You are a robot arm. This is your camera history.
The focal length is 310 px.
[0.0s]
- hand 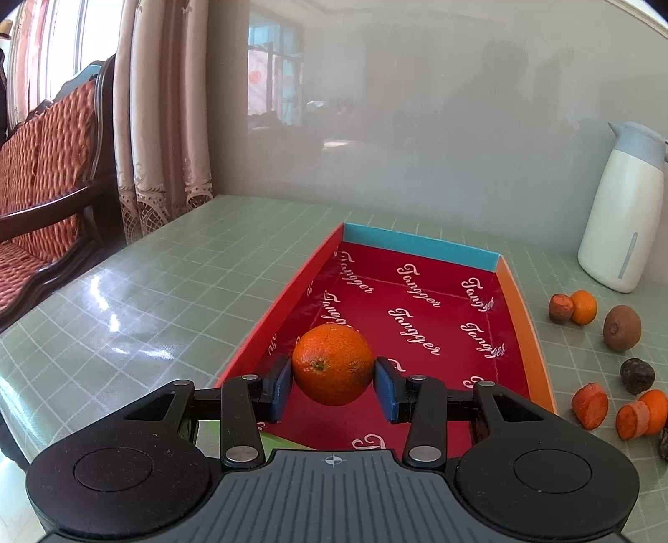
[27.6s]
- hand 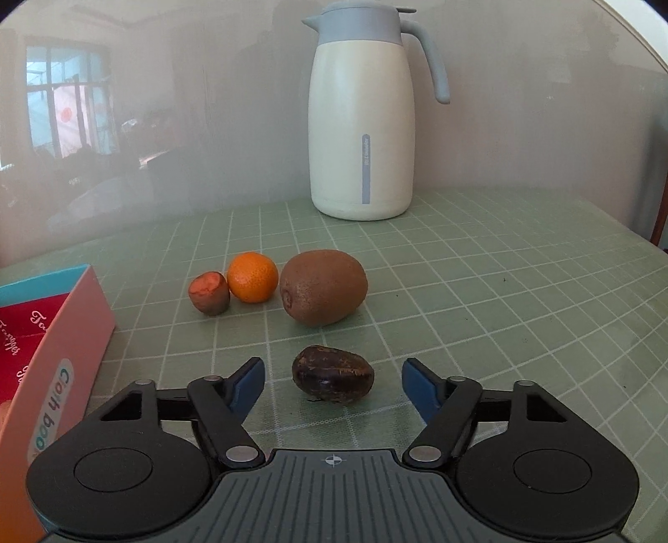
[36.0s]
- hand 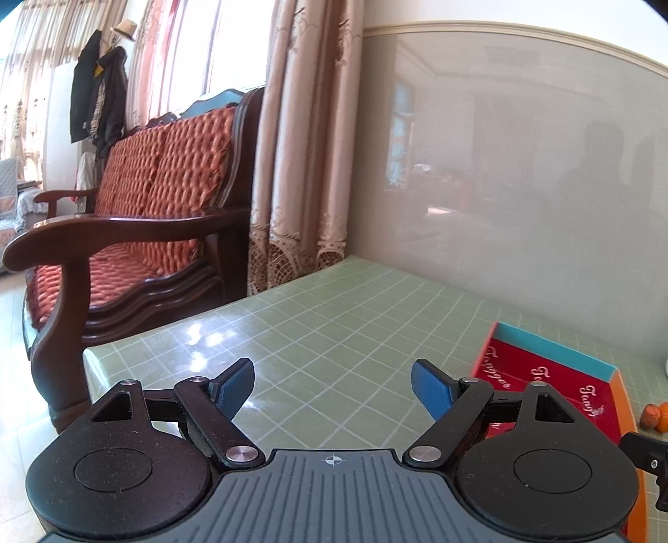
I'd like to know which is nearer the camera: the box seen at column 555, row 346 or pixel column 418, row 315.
The box seen at column 555, row 346.
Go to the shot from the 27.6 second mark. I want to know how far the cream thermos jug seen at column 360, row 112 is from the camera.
Looks like 29.1 cm.
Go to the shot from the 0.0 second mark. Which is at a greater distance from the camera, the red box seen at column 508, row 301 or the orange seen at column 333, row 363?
Farther: the red box
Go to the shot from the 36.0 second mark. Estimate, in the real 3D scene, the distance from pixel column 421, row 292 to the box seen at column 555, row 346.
My estimate is 26.5 cm.
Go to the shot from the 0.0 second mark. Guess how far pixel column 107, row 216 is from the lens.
I'd say 57.0 cm.
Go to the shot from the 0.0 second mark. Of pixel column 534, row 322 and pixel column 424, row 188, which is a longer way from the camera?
The more distant is pixel column 424, row 188.
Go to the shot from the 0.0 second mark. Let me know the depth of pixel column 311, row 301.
I'd say 25.6 cm.
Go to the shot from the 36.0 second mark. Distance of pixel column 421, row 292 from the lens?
Maybe 51.4 cm.
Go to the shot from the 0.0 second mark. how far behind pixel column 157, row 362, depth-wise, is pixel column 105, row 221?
Pixel column 105, row 221 is 36.1 cm farther back.
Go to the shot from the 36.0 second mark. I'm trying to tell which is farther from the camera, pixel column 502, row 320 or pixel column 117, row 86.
That's pixel column 117, row 86.
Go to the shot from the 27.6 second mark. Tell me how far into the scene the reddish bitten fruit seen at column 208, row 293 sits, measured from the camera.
Close to 20.9 cm.
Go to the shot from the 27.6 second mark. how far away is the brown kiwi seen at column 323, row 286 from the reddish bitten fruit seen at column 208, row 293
Looks like 8.5 cm.
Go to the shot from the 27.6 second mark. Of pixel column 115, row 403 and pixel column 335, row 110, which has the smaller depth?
Pixel column 115, row 403 sits closer.
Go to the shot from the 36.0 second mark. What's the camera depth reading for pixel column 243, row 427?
Approximately 21.8 cm.
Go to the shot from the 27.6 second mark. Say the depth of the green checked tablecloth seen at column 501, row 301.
22.7 cm from the camera.
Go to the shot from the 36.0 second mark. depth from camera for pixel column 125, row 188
Roughly 111.7 cm.
